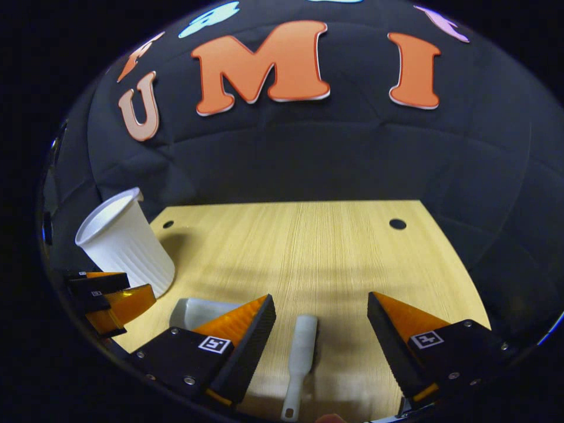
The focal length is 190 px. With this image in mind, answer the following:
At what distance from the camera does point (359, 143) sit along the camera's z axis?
0.451 metres

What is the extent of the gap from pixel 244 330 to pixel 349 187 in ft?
1.794

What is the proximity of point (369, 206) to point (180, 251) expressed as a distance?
61.4cm

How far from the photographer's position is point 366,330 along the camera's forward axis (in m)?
0.235

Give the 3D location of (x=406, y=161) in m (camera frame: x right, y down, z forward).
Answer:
(0.361, -0.176, 0.450)

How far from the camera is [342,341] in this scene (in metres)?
0.229

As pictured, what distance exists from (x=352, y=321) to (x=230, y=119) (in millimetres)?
593

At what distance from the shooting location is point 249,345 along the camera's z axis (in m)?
0.081

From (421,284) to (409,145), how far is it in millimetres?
422

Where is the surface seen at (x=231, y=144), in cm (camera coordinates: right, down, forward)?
(-15.2, -21.5, 49.7)

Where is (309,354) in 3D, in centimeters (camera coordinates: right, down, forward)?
(2.8, 23.4, 19.4)

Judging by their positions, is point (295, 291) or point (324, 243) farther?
point (324, 243)

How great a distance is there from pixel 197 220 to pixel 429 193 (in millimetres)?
823

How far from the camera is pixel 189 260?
17.94 inches

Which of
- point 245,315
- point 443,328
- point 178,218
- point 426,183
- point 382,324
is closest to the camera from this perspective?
point 443,328

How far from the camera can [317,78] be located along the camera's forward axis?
13.26 inches

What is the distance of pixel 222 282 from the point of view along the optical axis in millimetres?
384

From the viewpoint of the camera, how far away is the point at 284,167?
1.734ft

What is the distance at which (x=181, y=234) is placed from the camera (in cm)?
56.5

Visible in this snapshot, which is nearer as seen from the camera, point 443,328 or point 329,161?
point 443,328

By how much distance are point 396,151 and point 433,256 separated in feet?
1.130

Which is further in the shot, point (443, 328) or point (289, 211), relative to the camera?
point (289, 211)

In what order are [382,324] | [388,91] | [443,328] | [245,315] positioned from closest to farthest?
1. [443,328]
2. [382,324]
3. [245,315]
4. [388,91]
